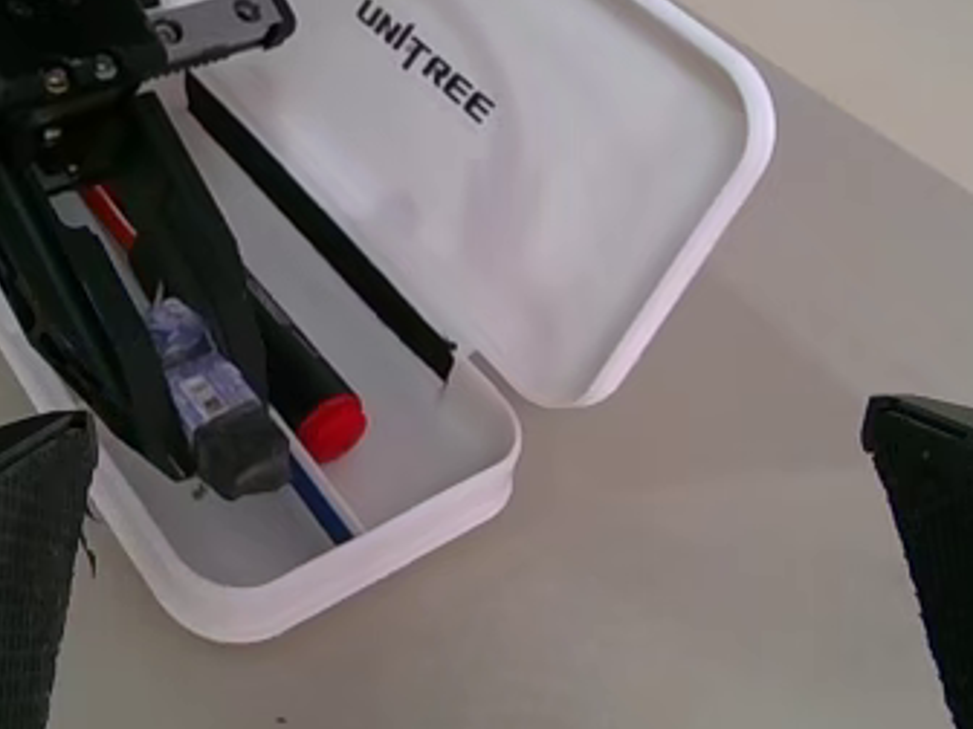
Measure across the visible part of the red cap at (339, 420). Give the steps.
Actual size: about 1.7 cm
Endpoints: (308, 452), (361, 399)
Apparent size = sqrt((361 - 308)^2 + (452 - 399)^2) = 75 px
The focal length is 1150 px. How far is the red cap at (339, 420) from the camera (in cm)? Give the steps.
Distance from the camera = focal length * actual size / apparent size = 1150 * 1.7 / 75 = 26.1 cm
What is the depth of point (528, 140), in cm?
26.0
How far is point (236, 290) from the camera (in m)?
0.227
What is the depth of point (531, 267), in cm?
26.3
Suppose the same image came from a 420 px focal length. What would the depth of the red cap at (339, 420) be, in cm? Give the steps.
Distance from the camera = focal length * actual size / apparent size = 420 * 1.7 / 75 = 9.5 cm
